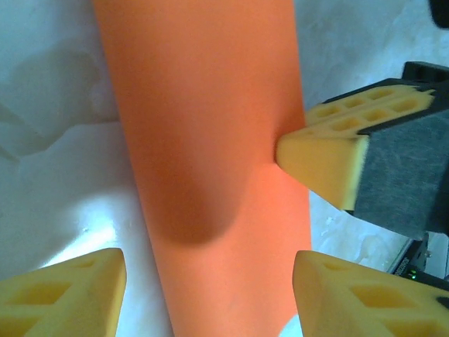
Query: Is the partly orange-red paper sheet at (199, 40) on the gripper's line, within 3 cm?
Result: no
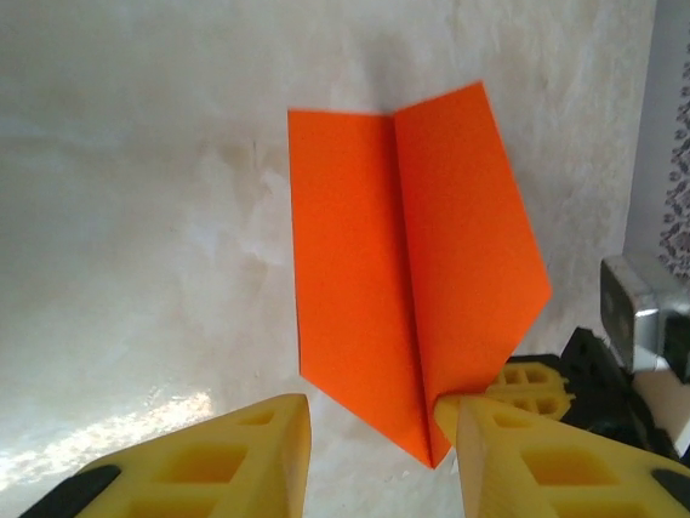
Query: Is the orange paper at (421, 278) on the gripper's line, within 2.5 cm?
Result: no
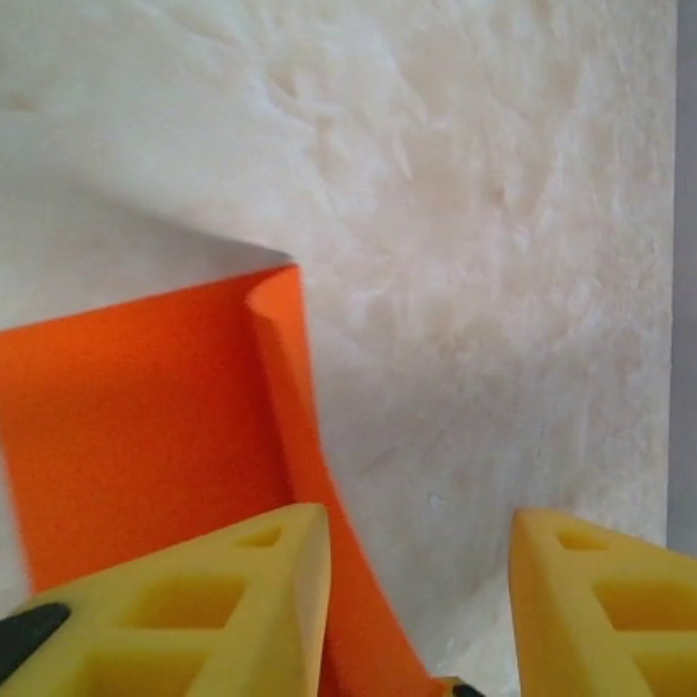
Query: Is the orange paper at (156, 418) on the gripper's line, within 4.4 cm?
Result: no
